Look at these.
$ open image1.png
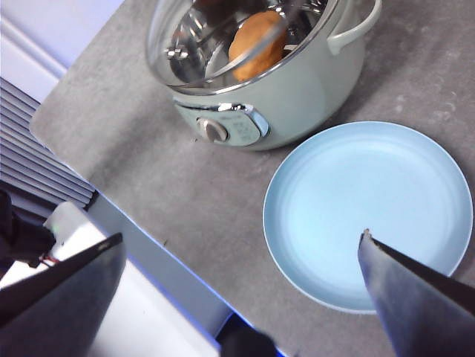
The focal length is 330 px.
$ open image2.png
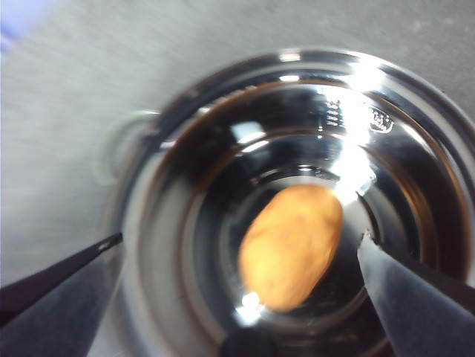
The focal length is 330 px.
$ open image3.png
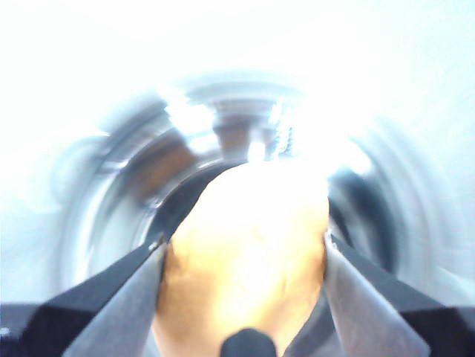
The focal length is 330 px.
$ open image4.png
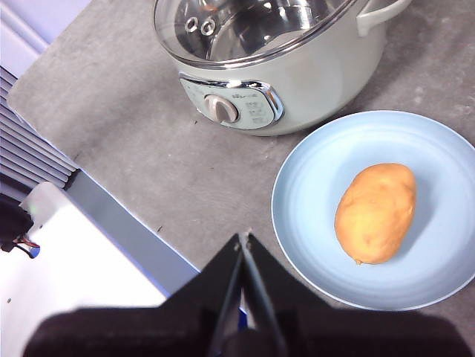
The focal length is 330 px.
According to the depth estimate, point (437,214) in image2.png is 20.6 cm from the camera.
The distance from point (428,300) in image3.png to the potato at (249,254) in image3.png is 5.2 cm.
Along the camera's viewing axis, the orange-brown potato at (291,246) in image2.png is 21.5 cm out.
